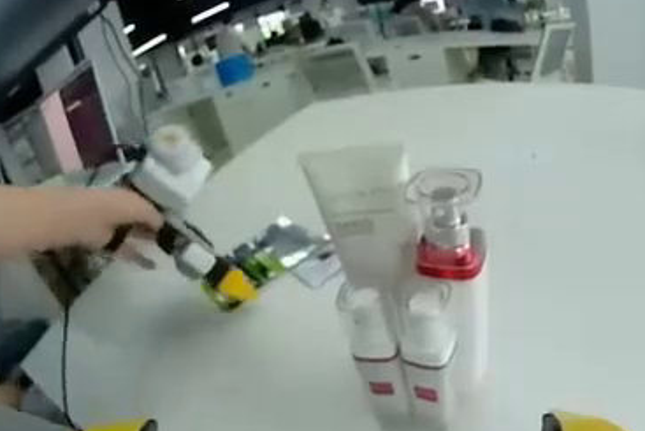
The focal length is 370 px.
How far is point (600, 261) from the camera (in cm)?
32.7
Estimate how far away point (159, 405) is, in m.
0.32
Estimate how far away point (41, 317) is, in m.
1.36
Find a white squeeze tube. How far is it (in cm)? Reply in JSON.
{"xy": [357, 182], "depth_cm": 20.1}
